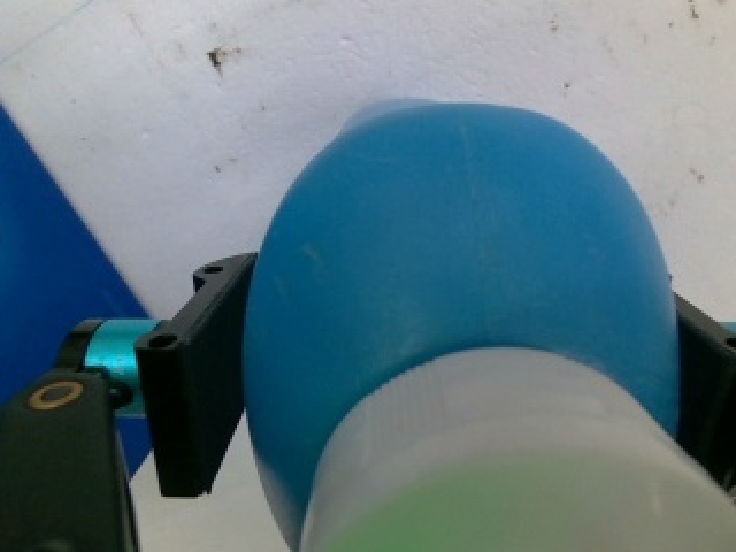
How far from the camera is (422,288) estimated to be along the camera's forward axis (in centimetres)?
6.9

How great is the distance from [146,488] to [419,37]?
0.251 metres

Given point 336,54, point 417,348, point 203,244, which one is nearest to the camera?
point 417,348

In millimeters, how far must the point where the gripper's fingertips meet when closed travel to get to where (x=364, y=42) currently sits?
126

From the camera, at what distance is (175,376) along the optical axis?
76 mm

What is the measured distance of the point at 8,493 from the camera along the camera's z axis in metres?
0.053

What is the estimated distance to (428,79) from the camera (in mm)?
198

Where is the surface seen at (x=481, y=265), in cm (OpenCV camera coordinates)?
(1.6, -0.1, 7.0)

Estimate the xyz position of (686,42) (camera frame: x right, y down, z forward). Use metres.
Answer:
(0.125, -0.092, 0.191)

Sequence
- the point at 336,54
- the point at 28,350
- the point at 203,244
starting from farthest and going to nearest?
the point at 203,244
the point at 336,54
the point at 28,350

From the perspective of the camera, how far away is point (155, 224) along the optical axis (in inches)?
8.59

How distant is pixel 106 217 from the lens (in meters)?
0.217

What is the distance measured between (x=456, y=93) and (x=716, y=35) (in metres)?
0.103

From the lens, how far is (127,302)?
0.220 metres

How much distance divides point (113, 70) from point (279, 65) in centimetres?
6.6

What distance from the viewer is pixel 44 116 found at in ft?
0.674

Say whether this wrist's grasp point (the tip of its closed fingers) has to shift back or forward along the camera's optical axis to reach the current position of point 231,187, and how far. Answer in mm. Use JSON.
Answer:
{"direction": "forward", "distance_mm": 102}

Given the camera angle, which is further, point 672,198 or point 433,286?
point 672,198

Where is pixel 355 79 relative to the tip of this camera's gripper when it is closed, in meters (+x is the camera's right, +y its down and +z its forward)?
(-0.017, -0.080, 0.088)

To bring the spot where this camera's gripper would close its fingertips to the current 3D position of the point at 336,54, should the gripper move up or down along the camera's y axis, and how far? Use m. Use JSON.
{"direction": "up", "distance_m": 0.089}

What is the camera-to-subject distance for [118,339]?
3.41 inches

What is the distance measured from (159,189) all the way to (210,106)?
0.136 ft

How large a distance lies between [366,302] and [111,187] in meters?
0.185

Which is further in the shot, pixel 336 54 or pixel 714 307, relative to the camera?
pixel 714 307

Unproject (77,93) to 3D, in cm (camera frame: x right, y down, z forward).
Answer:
(-11.7, -7.4, 20.3)
